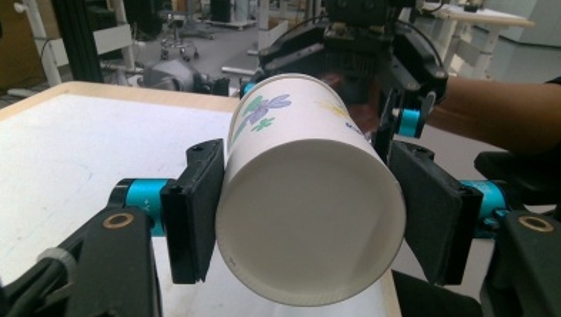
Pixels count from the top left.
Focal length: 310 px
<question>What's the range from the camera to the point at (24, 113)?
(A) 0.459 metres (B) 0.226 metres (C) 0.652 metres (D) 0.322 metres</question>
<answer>A</answer>
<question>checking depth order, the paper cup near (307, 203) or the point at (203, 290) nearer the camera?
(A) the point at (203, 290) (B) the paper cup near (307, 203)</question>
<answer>B</answer>
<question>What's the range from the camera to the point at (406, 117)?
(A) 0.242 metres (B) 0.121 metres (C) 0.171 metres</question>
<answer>C</answer>
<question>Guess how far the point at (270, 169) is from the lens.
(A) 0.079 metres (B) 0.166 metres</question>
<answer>A</answer>
